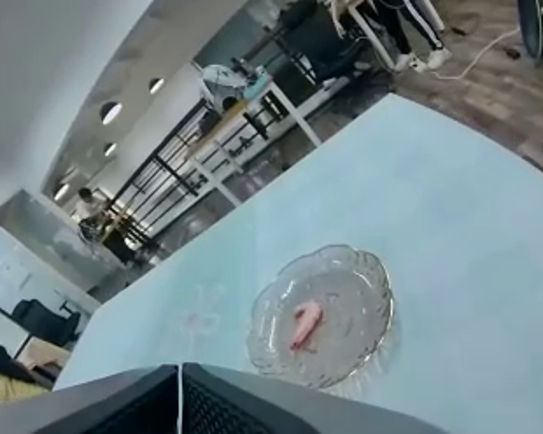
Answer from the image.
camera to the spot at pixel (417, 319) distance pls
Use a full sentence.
The spot at pixel (417, 319) lies at roughly 0.21 meters from the camera.
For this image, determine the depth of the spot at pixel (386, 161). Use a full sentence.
The camera depth at the spot at pixel (386, 161) is 0.39 meters.
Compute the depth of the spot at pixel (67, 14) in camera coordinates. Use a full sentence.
The spot at pixel (67, 14) is at a depth of 1.96 meters.
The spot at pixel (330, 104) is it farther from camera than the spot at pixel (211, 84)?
yes
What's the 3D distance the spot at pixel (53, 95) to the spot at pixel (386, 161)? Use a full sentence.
The segment joining the spot at pixel (53, 95) and the spot at pixel (386, 161) has a length of 3.83 meters.
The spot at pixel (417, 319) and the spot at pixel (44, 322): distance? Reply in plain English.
Straight-line distance, the spot at pixel (417, 319) to the spot at pixel (44, 322): 3.51 meters.
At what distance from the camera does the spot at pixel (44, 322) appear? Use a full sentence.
Measured from the camera, the spot at pixel (44, 322) is 2.17 meters away.
